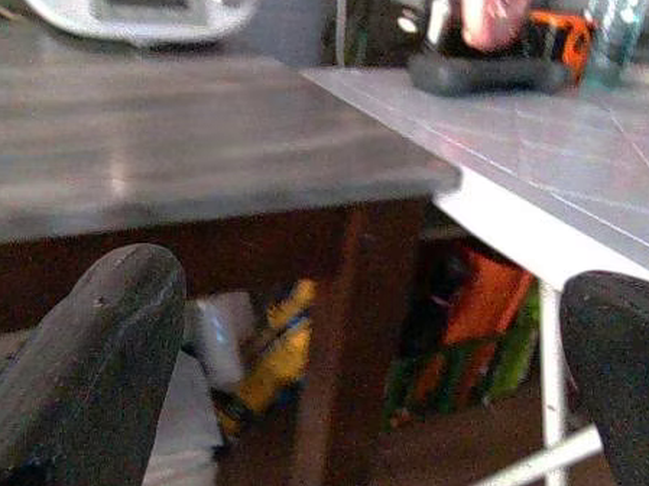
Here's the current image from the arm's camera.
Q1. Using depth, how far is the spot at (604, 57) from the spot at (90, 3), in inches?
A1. 25.3 in

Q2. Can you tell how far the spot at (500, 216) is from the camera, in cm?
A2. 41.0 cm

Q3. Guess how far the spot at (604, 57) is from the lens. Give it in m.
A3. 0.777 m

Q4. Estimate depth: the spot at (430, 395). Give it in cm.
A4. 111.2 cm

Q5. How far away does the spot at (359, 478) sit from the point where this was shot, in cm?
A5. 62.3 cm

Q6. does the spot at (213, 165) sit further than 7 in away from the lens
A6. Yes

